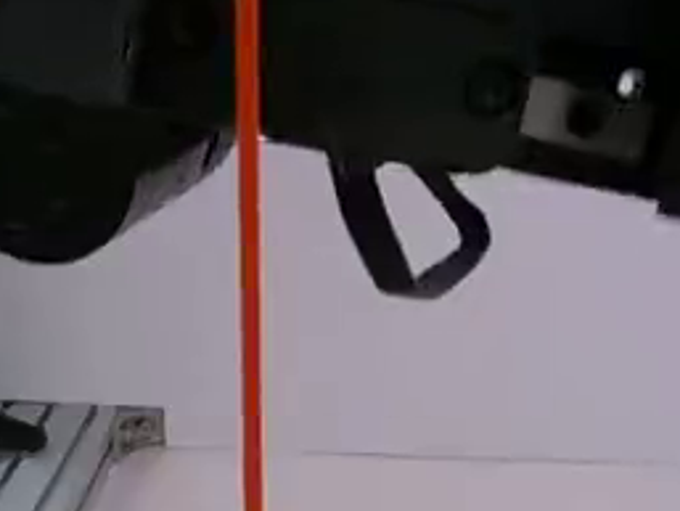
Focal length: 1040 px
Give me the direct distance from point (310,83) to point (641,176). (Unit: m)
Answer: 0.050 meters
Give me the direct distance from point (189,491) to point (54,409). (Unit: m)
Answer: 0.141 meters
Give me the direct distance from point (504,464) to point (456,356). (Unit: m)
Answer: 0.104 meters
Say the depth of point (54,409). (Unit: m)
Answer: 0.847 meters
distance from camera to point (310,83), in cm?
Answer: 13.5 centimeters
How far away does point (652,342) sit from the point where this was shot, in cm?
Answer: 82.2 centimeters
